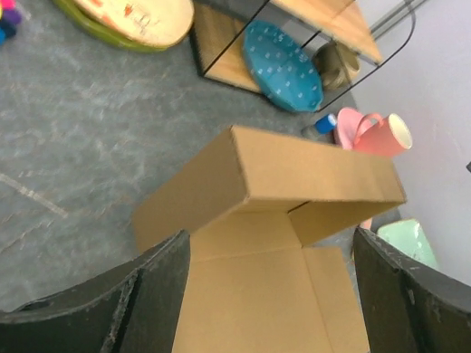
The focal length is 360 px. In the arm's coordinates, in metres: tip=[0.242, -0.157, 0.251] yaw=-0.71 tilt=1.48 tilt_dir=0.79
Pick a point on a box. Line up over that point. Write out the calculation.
Box: at (271, 336)
Where the gripper would land: (84, 331)
Offset right in the image ≈ 0.215 m
Offset up in the image ≈ 0.024 m
Image right, in the arm's axes = (cos(yaw), sin(yaw)) = (cos(-0.71), sin(-0.71)) = (0.758, -0.652)
Image up, in the arm's axes = (-sin(yaw), cos(yaw)) = (0.652, 0.758)
Move = offset right × image right + offset up × image up = 0.215 × (0.758, -0.652) + 0.024 × (0.652, 0.758) = (0.179, -0.122) m
Goal = tip + move = (0.242, -0.157) + (0.179, -0.122) = (0.421, -0.279) m
Distance to move = √(0.179² + (-0.122)²) = 0.217 m
Lined up before moving (within 0.02 m)? 0.217 ≥ 0.02, so no
